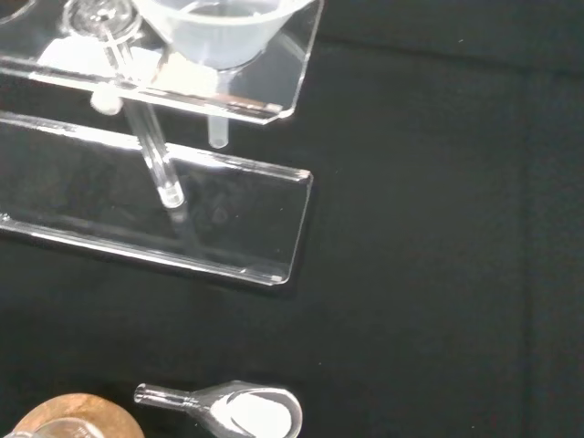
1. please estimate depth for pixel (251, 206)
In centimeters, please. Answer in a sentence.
Seen from the camera, pixel (251, 206) lies at a depth of 42 centimeters.
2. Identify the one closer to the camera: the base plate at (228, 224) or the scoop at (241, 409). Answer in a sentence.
Out of the base plate at (228, 224) and the scoop at (241, 409), closest to the camera is the scoop.
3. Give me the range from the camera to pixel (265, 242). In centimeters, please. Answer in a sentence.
Seen from the camera, pixel (265, 242) lies at a depth of 41 centimeters.
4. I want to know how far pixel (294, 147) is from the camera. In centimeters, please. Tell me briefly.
The distance between the lens and pixel (294, 147) is 45 centimeters.
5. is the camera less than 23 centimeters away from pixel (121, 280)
no
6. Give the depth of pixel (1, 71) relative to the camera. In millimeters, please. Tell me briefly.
The camera is separated from pixel (1, 71) by 250 millimeters.
